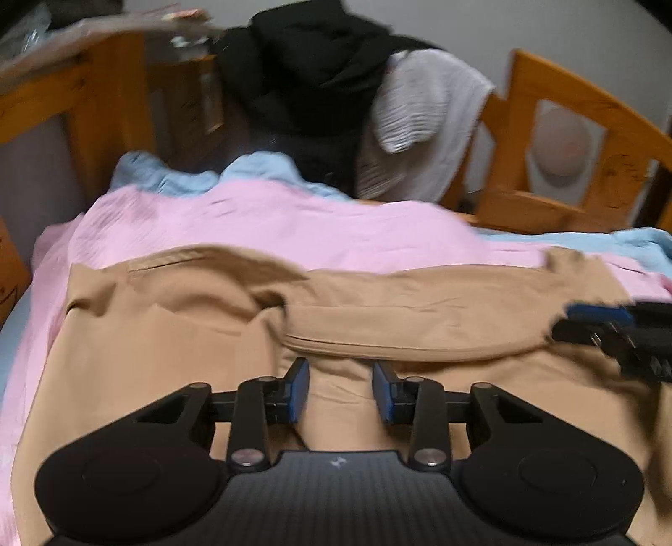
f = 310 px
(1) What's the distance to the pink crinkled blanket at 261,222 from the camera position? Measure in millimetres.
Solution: Approximately 267 millimetres.
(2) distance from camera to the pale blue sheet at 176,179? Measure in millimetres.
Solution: Estimated at 342 millimetres.
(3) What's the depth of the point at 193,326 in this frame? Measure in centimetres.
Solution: That's 17.2 centimetres.
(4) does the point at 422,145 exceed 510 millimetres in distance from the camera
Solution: yes
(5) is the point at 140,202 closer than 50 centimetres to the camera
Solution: yes
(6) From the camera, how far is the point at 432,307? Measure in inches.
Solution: I'd estimate 7.1 inches.
